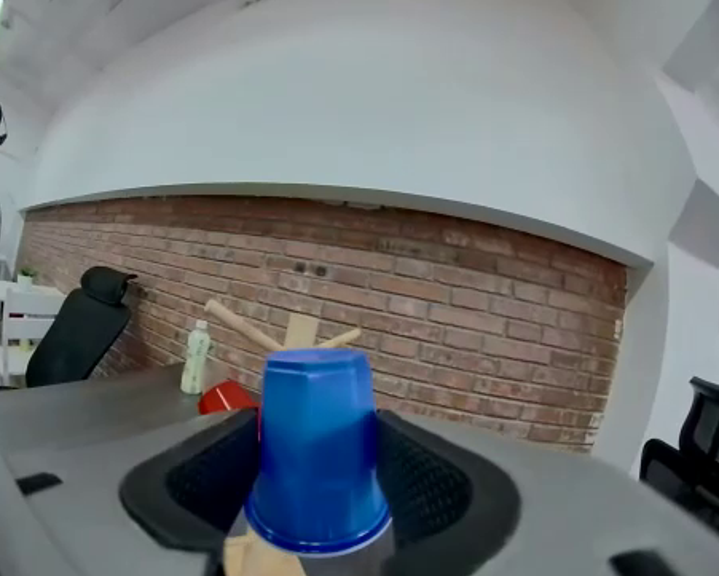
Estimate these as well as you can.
The spot at (101,192) vs the tree seen at (300,332), which is nearer the lens? The tree seen at (300,332).
The spot at (455,404) or the blue cup seen at (316,449): which one is farther away from the camera? The spot at (455,404).
Estimate the camera's range to the spot at (200,254). A rough figure will do. Say it as you would aloud. Eighty-two centimetres.
